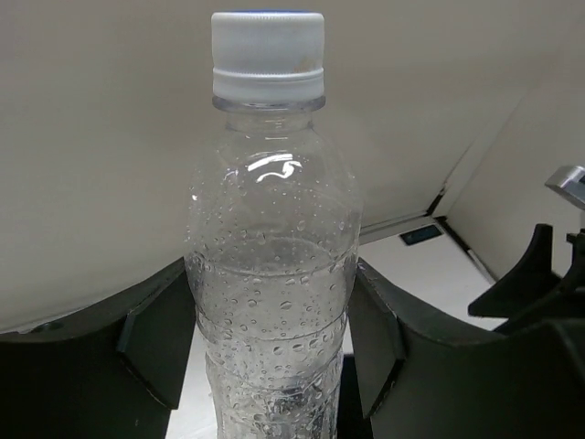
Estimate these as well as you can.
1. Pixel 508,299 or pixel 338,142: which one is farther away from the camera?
Pixel 338,142
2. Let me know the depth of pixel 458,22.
50 cm
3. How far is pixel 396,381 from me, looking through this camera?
8 cm
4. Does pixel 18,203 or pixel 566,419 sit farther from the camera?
Pixel 18,203
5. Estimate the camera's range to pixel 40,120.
37 cm
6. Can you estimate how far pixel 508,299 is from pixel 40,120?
53 cm
